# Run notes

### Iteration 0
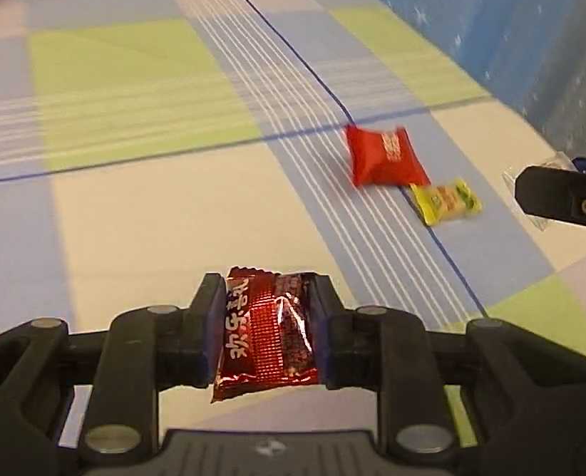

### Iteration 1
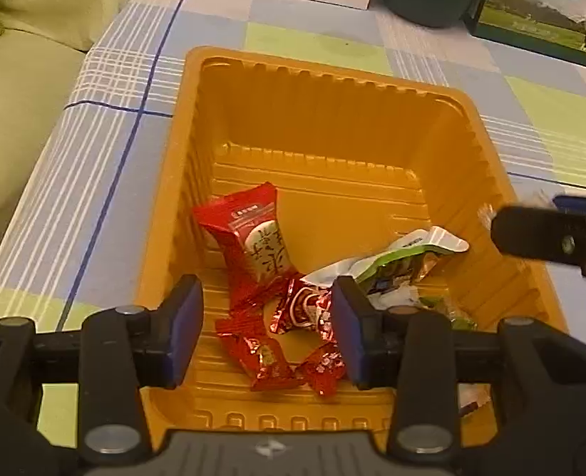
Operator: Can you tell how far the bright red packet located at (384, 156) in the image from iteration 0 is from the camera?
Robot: It's 13.5in away.
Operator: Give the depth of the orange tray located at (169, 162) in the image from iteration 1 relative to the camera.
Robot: Looks like 10.7in.

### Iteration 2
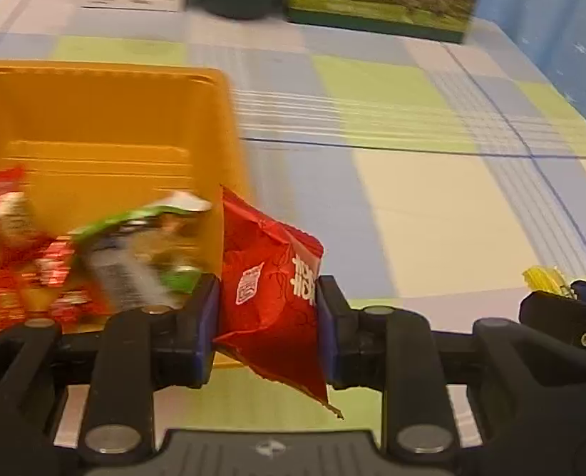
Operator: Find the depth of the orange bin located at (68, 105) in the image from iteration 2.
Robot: It's 15.8in away.
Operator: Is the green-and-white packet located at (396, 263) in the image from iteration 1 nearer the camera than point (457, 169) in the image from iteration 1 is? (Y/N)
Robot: Y
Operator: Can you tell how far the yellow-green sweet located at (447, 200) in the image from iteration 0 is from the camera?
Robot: Estimated at 13.7in.
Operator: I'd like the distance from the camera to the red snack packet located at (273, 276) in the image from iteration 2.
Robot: 5.6in or so.
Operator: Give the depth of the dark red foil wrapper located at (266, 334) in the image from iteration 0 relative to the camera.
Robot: Estimated at 5.4in.
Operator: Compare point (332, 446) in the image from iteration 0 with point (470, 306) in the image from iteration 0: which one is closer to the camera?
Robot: Going with point (332, 446) in the image from iteration 0.
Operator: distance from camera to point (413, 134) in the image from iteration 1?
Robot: Approximately 15.5in.
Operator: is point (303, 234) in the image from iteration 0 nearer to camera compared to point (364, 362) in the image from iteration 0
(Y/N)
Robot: N
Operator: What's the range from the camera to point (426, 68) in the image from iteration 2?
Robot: Approximately 25.7in.
